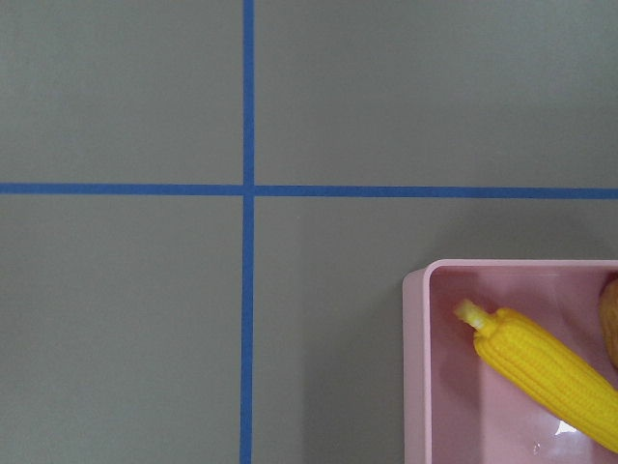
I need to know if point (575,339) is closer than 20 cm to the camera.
no
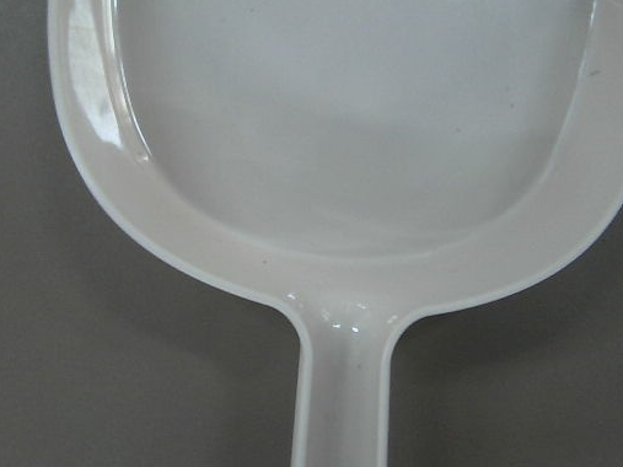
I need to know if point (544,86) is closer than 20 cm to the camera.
no
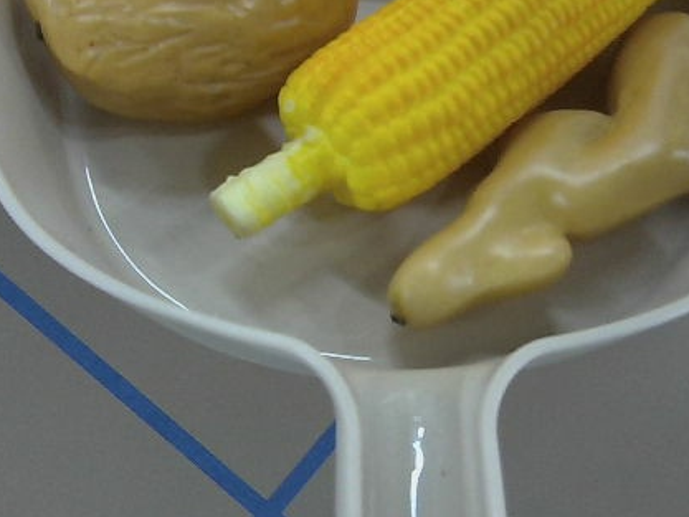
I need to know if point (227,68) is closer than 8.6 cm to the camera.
no
